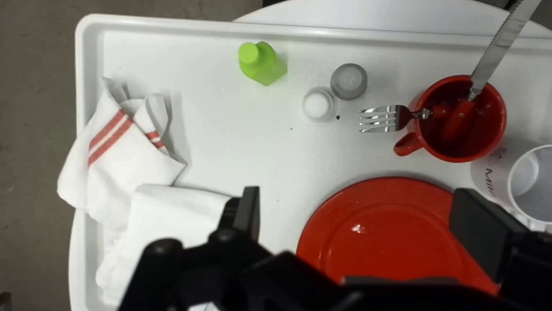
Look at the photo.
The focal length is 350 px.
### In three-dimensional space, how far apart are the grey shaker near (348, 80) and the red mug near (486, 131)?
My estimate is 6.2in.

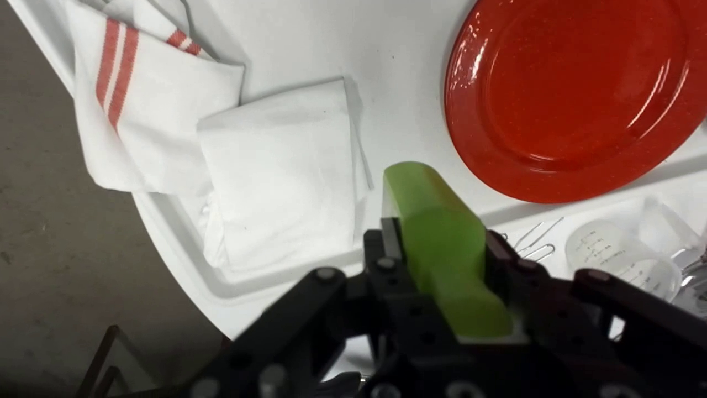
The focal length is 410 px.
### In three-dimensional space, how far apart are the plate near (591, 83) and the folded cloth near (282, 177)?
My estimate is 12.2in.

